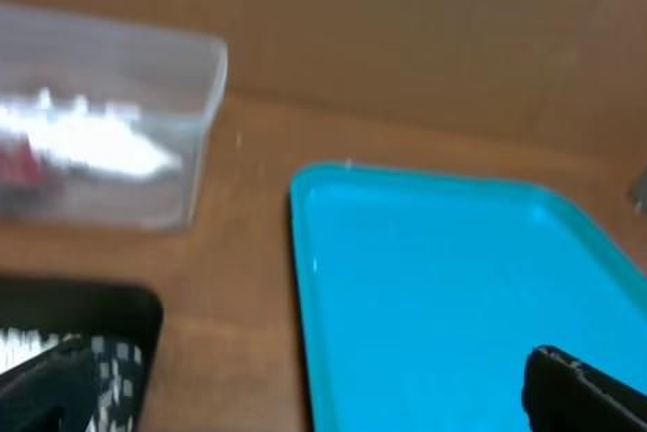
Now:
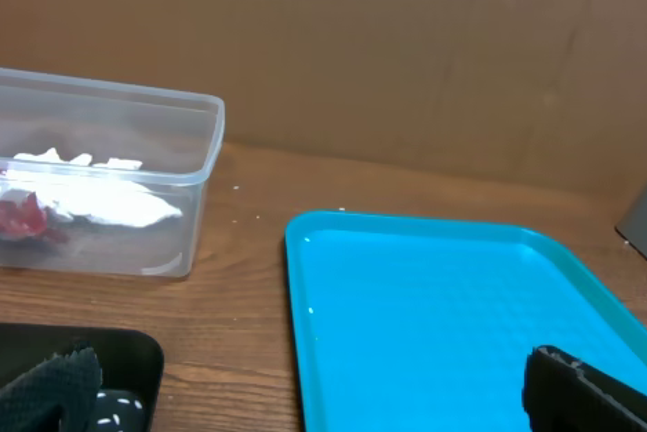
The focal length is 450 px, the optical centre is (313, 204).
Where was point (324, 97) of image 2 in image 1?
[332, 46]
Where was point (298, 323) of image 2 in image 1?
[303, 282]
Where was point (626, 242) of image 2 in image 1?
[640, 204]
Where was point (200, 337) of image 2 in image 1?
[202, 290]
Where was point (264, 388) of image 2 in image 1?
[267, 345]
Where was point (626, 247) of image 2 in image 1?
[639, 210]
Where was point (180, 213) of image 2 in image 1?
[180, 161]
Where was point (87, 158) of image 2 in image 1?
[83, 100]
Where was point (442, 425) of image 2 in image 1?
[448, 383]
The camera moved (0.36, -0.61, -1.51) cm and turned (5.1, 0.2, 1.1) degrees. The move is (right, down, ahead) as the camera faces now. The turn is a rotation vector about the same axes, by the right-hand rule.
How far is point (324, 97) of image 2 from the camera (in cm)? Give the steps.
Same point in image 1: (332, 46)
Lens distortion: small
Without the rotation = (332, 46) rotated by (-5.1, -0.2, -1.1) degrees = (327, 89)
Disparity in y = 89 - 97 = -8 px, too small to triangulate
Depth by eye ≈ 58.4 cm
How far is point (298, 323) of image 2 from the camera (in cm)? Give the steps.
Same point in image 1: (303, 282)
Lens distortion: small
Without the rotation = (303, 282) rotated by (-5.1, -0.2, -1.1) degrees = (303, 324)
Disparity in x = 303 - 298 = 5 px, too small to triangulate
Depth by eye ≈ 32.4 cm
